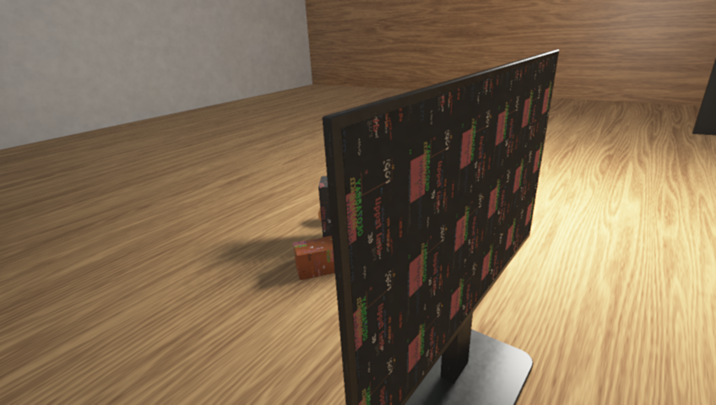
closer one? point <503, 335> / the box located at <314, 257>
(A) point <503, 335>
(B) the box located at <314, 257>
(A) point <503, 335>
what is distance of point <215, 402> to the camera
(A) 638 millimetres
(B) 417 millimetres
(A) 638 millimetres
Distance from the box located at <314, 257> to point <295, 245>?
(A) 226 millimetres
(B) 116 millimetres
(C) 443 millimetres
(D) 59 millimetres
(D) 59 millimetres
